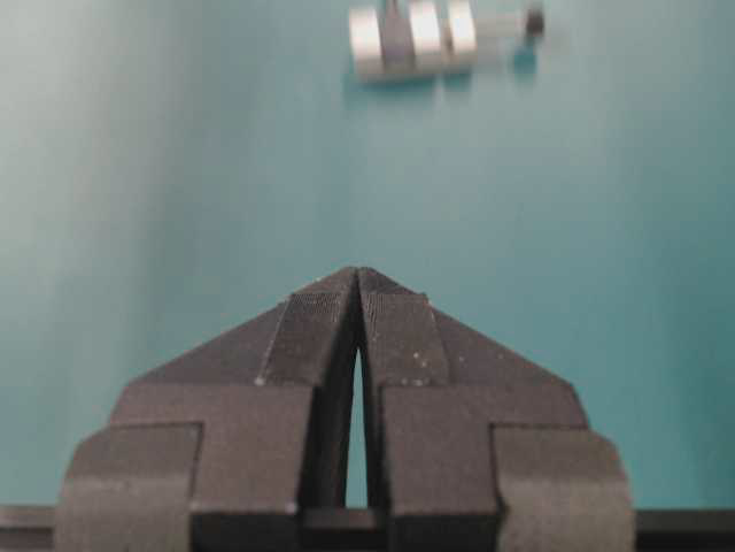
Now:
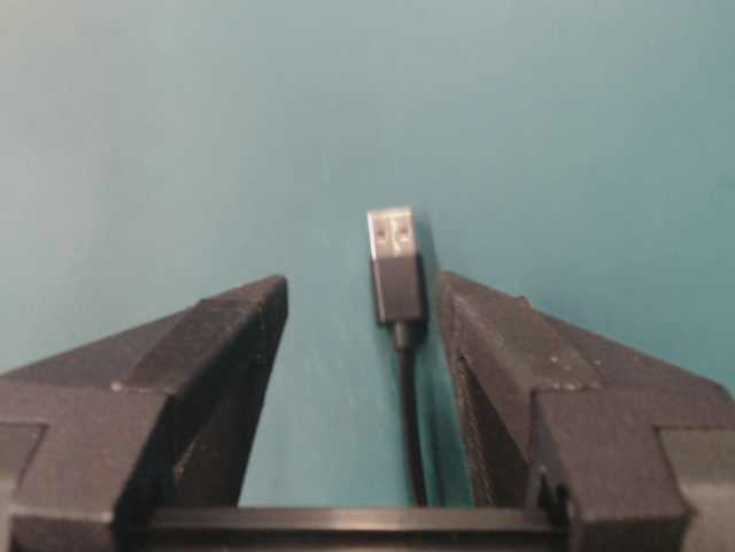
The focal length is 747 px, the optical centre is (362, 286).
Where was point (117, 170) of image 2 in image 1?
hidden
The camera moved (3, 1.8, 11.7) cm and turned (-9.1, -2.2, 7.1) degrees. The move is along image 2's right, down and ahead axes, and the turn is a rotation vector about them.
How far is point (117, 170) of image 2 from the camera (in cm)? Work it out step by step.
Same point in image 1: hidden, so can't triangulate
Estimated depth ≈ 22.2 cm
